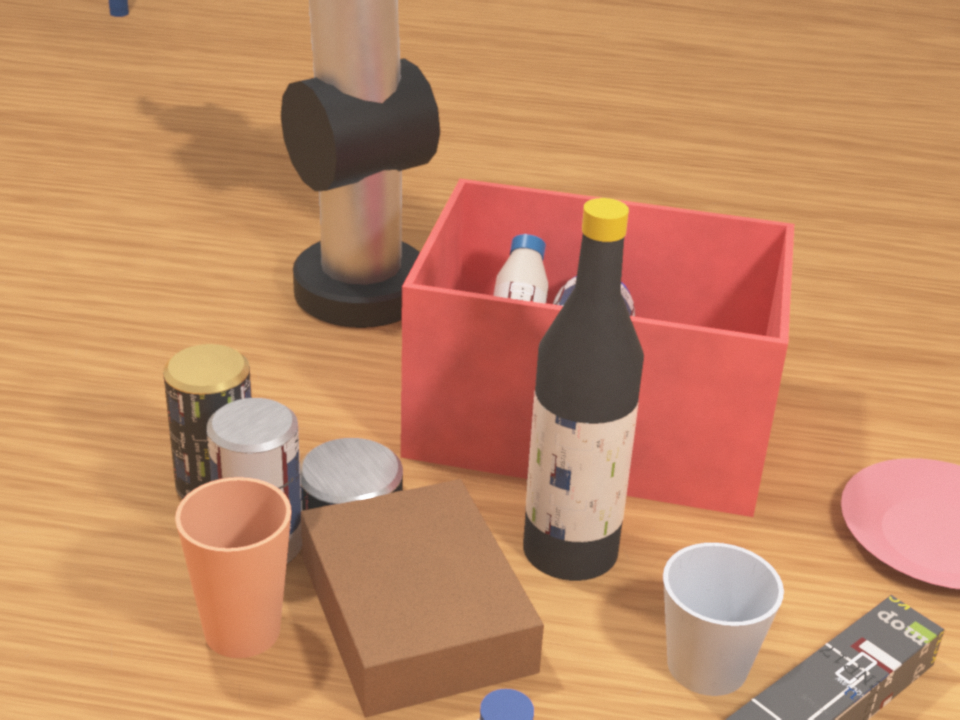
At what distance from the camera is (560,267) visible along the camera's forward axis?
1250mm

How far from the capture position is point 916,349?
1.339 m

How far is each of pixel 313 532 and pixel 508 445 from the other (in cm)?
20.2

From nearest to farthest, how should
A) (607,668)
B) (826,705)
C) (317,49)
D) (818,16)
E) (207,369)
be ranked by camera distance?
(826,705) < (607,668) < (207,369) < (317,49) < (818,16)

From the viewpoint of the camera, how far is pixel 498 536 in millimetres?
1081

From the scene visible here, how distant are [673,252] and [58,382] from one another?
0.569 meters

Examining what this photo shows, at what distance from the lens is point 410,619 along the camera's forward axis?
0.932m

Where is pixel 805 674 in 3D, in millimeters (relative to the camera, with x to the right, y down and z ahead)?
(221, 213, 920)

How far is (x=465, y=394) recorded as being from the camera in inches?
43.69

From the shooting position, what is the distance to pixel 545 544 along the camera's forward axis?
3.385ft

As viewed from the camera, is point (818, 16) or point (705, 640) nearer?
point (705, 640)

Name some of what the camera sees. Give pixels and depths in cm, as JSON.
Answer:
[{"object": "cup", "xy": [241, 574], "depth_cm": 90.6}, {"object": "box", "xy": [419, 596], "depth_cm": 95.1}]

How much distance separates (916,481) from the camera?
1.145 meters

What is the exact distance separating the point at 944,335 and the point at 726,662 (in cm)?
58.0

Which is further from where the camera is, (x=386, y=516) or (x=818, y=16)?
(x=818, y=16)

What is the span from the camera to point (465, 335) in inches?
42.46

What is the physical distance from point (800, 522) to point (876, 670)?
0.662 feet

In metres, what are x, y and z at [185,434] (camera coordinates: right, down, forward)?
(-0.228, 0.058, 1.050)
